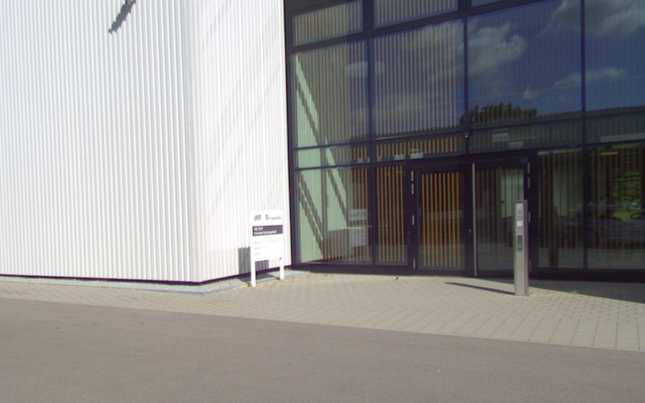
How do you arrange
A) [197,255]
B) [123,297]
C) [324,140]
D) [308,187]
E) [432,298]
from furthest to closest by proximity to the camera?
1. [324,140]
2. [308,187]
3. [197,255]
4. [123,297]
5. [432,298]

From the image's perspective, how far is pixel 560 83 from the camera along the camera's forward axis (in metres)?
12.2

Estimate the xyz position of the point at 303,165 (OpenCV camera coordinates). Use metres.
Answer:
(-0.52, -0.91, 15.20)

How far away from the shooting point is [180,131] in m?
11.4

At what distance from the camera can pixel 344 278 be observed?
13.2 m

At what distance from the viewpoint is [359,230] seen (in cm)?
1374

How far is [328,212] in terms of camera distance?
14165 millimetres

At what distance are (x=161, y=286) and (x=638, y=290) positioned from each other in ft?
27.7

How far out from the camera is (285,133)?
578 inches

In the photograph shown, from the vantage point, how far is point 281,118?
1448 cm

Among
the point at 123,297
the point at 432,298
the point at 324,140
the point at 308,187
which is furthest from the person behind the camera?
the point at 324,140

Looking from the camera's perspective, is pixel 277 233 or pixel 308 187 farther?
pixel 308 187

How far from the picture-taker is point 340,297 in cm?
1002

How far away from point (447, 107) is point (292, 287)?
5073mm

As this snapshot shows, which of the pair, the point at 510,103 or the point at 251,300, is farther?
the point at 510,103

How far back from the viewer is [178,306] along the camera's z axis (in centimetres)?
930

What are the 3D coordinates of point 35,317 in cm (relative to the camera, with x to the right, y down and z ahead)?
(-458, 180, 868)

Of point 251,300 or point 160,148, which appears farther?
point 160,148

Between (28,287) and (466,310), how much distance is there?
9483mm

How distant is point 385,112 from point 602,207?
465 cm

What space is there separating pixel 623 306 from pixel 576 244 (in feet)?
11.4

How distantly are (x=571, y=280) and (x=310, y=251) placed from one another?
226 inches

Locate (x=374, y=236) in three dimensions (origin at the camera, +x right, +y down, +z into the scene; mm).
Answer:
(1145, 785, 13694)
